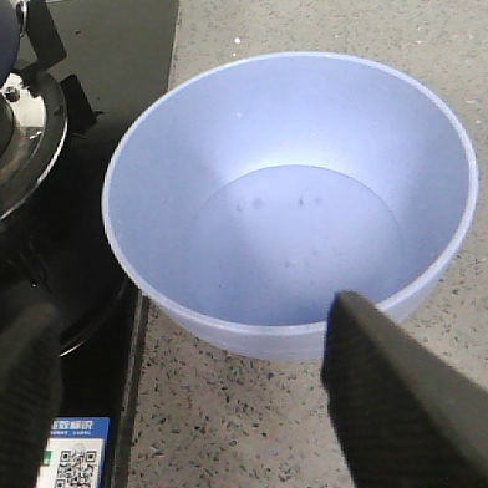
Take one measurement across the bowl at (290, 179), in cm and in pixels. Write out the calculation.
Physical size ≈ 14.5 cm
Edges: (128, 275), (460, 124)
Size in the image = sqrt((460 - 128)^2 + (275 - 124)^2) = 365 px
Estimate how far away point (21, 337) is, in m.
0.10
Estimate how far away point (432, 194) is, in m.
0.26
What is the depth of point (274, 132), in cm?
32.8
